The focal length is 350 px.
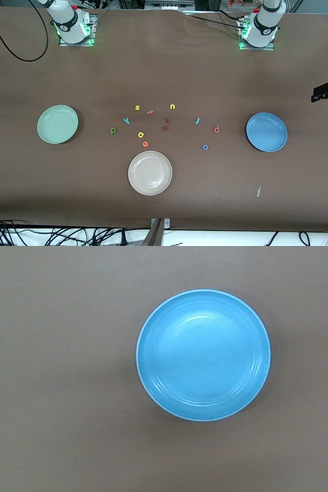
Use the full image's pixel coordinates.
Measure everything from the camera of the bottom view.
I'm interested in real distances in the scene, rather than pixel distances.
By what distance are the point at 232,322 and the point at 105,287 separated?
192mm

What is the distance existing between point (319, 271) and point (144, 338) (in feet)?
0.910

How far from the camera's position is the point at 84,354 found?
541mm

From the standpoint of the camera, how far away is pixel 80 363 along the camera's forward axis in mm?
545

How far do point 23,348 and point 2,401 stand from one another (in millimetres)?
93

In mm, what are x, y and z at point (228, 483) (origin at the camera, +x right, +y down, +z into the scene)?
(110, 193, 578)

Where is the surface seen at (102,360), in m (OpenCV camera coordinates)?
(-0.091, -0.013, 0.542)

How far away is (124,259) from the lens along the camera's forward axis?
20.01 inches

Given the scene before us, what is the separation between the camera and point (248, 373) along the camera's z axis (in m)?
0.522

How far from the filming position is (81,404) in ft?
1.835

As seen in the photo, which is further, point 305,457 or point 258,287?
point 305,457

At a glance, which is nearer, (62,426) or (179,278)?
(179,278)

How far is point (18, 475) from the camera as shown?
1.941 ft

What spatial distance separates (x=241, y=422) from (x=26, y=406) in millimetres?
339

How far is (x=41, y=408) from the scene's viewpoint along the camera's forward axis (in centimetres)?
56.4

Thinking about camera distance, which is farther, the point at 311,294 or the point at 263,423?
the point at 263,423

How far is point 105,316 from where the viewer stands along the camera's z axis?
527 millimetres

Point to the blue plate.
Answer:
(204, 355)
